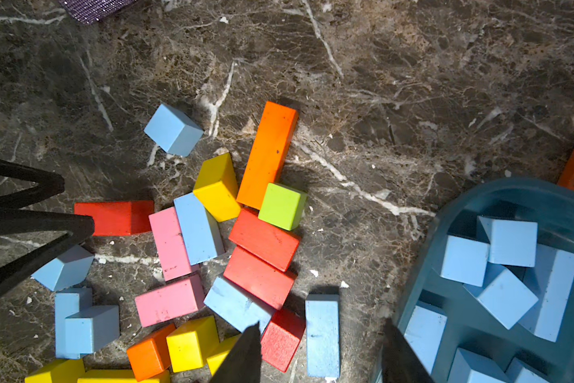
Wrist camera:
Suppose the blue block near column 323, row 325 and the red-orange block near column 122, row 216 swapped spots. In the image, which side of the red-orange block near column 122, row 216 would the blue block near column 323, row 325 then be on: right or left? -> left
Reading the image from left to right, which do you come to first, the orange block near column 280, row 118 or the red-orange block near column 122, row 216? -> the red-orange block
For a loop over y counting down from height-1 in top-left-origin pixel coordinates, which is reached first, the red-orange block near column 122, row 216 or the orange block near column 280, row 118? -> the red-orange block
